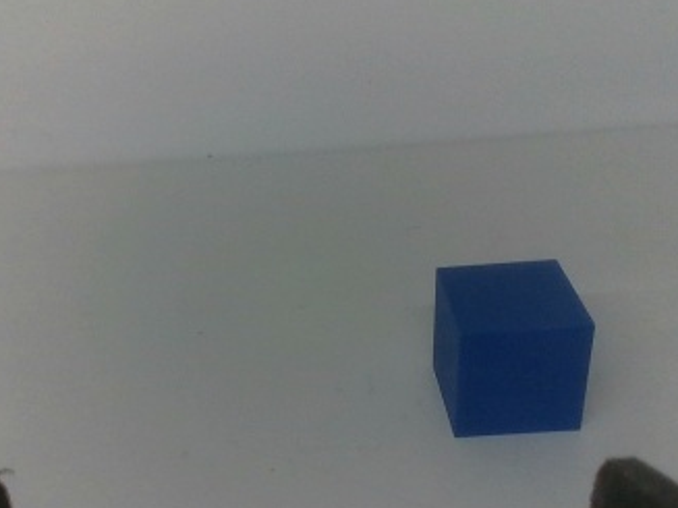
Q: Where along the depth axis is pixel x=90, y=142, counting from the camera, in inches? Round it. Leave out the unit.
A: 24
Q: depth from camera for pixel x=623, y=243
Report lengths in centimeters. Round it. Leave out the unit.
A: 51
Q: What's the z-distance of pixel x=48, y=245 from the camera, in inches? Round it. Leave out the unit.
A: 20
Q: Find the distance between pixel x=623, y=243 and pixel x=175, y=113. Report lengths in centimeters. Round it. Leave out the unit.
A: 28
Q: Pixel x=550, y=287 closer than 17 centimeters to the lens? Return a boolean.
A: False
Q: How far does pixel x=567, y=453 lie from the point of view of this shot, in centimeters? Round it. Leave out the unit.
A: 36
